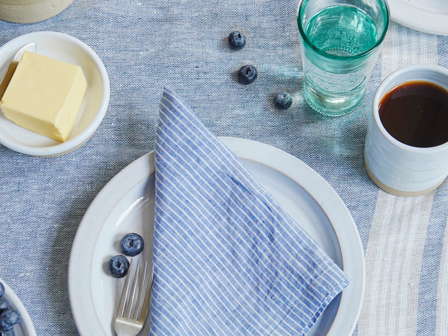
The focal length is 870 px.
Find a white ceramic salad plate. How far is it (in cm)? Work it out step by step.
Location: (138, 219)
Edges: (69, 267), (363, 273)
Span in pixels = √((363 - 69)² + (273 - 267)²) = 294 px
Physical span ≈ 21.6 cm
Distance = focal length × physical span / span in pixels = 870 × 21.6 / 294 = 63.9 cm
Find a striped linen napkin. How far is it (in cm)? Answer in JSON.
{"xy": [219, 286], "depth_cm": 62.7}
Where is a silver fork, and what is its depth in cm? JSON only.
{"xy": [125, 334], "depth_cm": 62.9}
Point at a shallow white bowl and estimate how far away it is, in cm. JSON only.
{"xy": [62, 53], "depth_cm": 68.8}
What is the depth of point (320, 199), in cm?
64.2
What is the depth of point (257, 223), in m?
0.627
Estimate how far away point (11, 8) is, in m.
0.676
